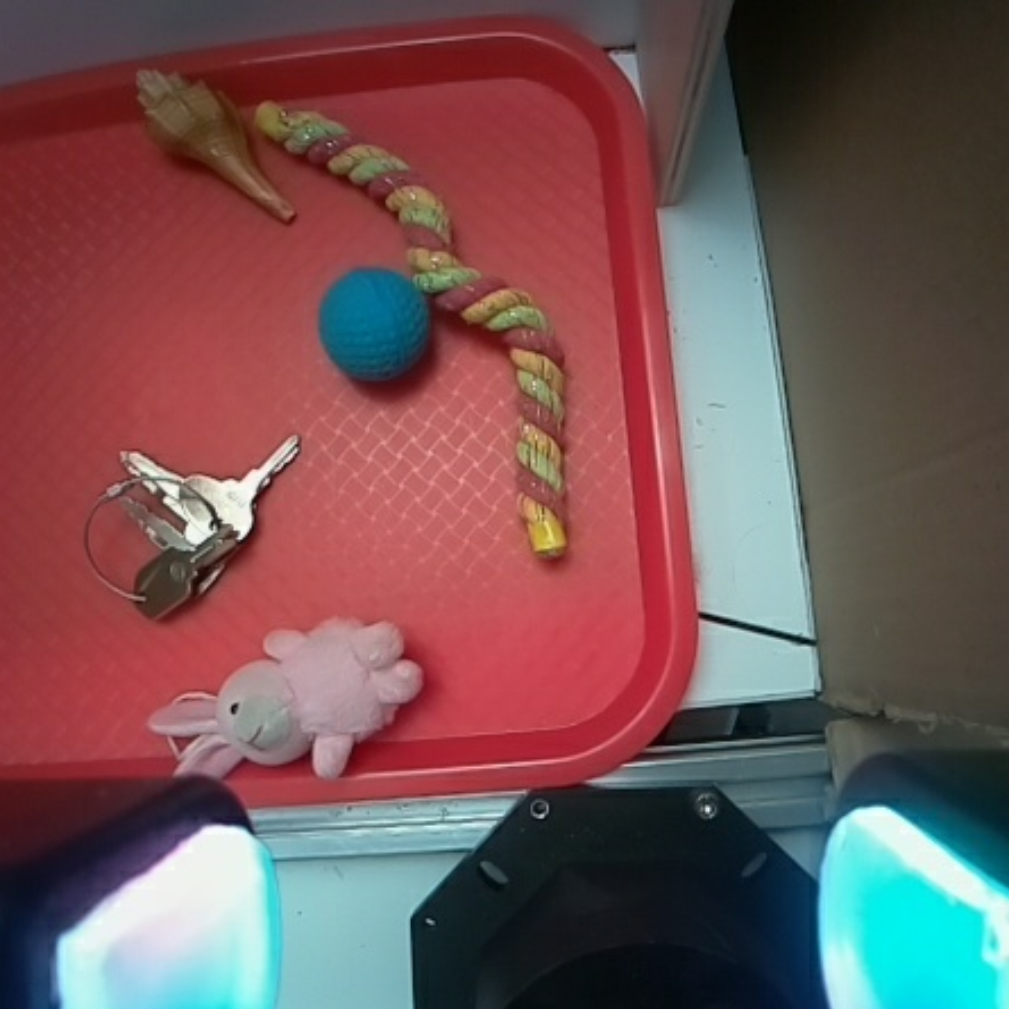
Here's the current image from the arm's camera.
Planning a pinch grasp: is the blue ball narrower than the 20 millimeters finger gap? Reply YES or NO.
NO
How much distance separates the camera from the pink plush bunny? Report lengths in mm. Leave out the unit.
267
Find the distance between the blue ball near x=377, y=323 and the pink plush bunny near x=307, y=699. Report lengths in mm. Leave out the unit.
137
